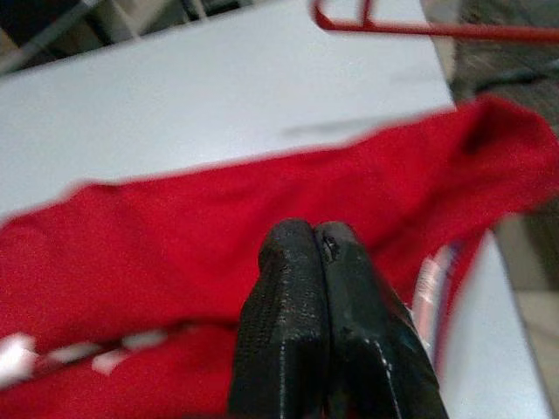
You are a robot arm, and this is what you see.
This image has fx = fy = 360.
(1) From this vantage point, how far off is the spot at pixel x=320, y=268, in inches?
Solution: Roughly 2.9 in.
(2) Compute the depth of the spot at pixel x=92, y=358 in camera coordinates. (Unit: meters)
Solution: Roughly 0.171 m.
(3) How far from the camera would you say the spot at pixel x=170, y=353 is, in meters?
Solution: Roughly 0.156 m.
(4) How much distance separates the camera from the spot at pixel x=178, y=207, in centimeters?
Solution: Roughly 22.1 cm.
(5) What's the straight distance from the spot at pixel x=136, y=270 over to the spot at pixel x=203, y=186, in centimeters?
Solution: Roughly 7.0 cm.
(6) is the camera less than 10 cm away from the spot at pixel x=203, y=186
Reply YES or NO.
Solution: NO.
